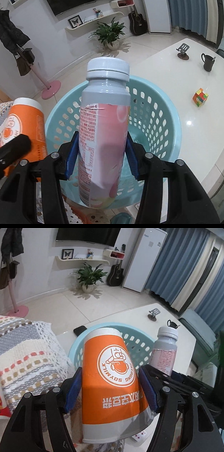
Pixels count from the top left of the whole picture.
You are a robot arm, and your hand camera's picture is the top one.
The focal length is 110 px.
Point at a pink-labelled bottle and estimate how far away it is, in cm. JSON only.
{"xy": [103, 131], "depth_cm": 8.5}
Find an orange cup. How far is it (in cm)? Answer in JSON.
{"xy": [26, 120], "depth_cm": 10.5}
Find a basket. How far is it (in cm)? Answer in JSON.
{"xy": [156, 120], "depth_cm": 22.1}
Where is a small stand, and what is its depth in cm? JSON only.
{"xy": [183, 52], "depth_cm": 52.2}
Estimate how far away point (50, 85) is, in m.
1.56
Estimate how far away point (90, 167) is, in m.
0.09
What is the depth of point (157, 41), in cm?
145.7
